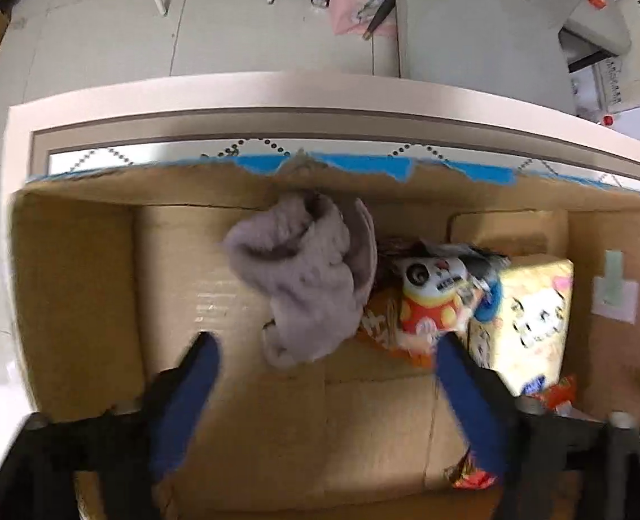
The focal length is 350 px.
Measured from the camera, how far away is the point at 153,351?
199 mm

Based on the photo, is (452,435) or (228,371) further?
(452,435)

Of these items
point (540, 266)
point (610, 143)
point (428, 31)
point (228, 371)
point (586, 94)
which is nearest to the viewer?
point (540, 266)

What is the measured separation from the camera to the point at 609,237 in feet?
0.613

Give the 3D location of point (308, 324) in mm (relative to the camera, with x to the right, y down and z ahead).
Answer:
(-5, 26, 137)

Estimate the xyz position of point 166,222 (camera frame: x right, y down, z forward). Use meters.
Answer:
(-0.092, -0.021, 0.191)

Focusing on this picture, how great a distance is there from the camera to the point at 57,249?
0.114 m

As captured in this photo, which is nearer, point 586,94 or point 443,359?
point 443,359

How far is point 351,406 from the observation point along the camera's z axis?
22.2 centimetres

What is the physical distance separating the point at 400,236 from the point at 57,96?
0.265 metres

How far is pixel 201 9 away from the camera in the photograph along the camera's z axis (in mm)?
811

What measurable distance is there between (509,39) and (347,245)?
0.664m

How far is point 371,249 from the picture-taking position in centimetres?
15.2

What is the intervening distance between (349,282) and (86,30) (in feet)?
4.158

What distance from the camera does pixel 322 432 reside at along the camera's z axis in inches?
8.73

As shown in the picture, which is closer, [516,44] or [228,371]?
[228,371]

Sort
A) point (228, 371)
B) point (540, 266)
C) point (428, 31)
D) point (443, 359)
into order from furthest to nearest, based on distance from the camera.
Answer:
point (428, 31), point (228, 371), point (540, 266), point (443, 359)

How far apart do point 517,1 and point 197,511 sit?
949 mm

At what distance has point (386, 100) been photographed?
0.204 meters

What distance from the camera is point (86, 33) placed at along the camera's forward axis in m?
0.763

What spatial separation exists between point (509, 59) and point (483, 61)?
7.0 cm

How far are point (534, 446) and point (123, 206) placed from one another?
0.209 m

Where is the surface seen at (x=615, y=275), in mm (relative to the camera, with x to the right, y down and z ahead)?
(213, 15, 182)
